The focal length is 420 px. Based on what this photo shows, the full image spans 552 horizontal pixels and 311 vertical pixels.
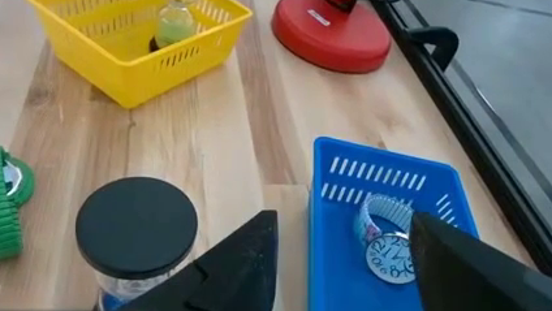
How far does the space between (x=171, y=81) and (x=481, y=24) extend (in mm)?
3246

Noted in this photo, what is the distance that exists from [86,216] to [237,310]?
0.122m

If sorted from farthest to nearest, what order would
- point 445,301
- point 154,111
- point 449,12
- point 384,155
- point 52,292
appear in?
point 449,12, point 154,111, point 384,155, point 52,292, point 445,301

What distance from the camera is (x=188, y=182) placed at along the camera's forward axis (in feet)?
1.041

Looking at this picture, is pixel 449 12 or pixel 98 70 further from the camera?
pixel 449 12

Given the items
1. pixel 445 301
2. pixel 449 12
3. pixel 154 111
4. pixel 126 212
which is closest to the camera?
pixel 445 301

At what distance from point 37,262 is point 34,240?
1.6 centimetres

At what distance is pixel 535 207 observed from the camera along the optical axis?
14.47 inches

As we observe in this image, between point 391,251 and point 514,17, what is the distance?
3.749 meters

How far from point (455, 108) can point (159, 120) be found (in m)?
0.306

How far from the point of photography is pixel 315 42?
46.2 cm

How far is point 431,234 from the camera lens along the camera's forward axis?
89mm

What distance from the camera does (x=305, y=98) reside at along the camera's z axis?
425 millimetres

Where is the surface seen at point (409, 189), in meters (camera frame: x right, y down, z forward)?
(0.104, 0.026, 0.322)

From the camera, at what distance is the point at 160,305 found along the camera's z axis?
0.061 metres

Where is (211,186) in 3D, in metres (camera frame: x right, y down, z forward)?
(-0.047, 0.023, 0.320)

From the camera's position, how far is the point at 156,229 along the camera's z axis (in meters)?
0.172

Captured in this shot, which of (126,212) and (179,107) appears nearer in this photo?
(126,212)

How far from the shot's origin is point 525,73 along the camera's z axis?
8.656 feet

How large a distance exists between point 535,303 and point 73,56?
14.46 inches

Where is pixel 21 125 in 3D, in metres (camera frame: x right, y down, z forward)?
(-0.184, -0.022, 0.319)

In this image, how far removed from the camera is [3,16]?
401mm

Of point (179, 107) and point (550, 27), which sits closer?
point (179, 107)
